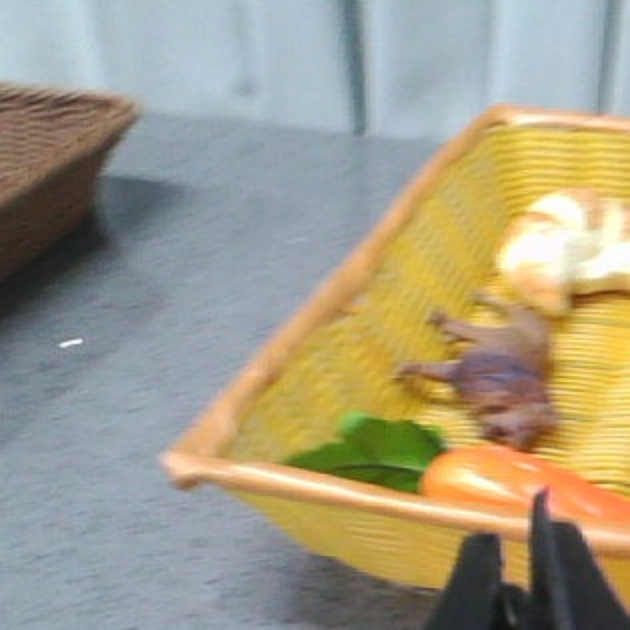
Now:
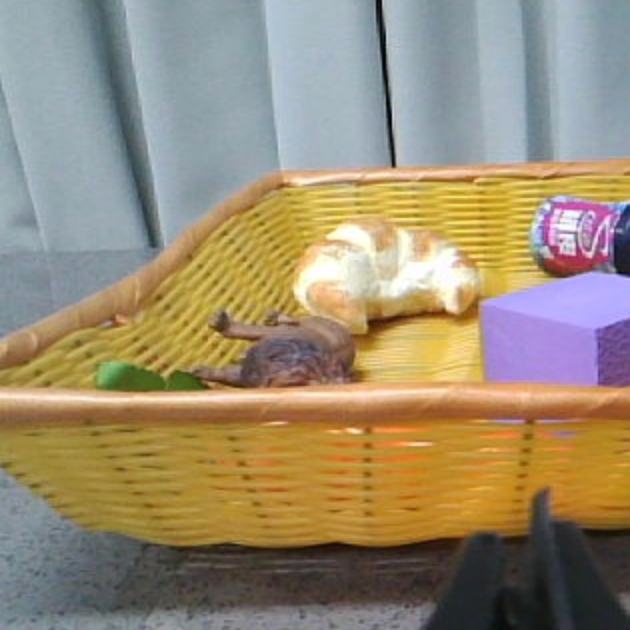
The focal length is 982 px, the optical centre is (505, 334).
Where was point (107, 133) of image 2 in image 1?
[330, 17]
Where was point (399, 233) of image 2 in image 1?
[610, 211]
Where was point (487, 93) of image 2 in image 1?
out of view
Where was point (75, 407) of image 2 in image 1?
[327, 496]
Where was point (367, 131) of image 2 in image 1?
[584, 46]
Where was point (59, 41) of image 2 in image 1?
out of view
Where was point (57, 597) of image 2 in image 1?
[283, 600]
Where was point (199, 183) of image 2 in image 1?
[412, 75]
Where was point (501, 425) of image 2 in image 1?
out of view
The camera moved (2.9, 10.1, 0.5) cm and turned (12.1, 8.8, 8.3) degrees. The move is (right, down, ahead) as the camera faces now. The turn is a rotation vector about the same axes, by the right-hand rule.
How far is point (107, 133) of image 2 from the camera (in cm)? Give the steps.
Match in image 1: (330, 17)
Lens distortion: small
Without the rotation = (330, 17) rotated by (-12.1, -8.8, -8.3) degrees = (150, 265)
Parallax in y = 265 - 133 = 132 px
Pixels from centre = 265 - 334 = -69 px
Depth = (focal length * move down - pixels from centre * move ahead) / parallax = (982 * 10.1 - (-69) * 0.5) / 132 = (9918.2 - (-34.5)) / 132 = 9952.7 / 132 = 75.4 cm
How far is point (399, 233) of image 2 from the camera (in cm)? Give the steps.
Match in image 1: (610, 211)
Lens distortion: small
Without the rotation = (610, 211) rotated by (-12.1, -8.8, -8.3) degrees = (455, 416)
Parallax in y = 416 - 233 = 183 px
Pixels from centre = 416 - 334 = 82 px
Depth = (focal length * move down - pixels from centre * move ahead) / parallax = (982 * 10.1 - 82 * 0.5) / 183 = (9918.2 - 41) / 183 = 9877.2 / 183 = 54.0 cm
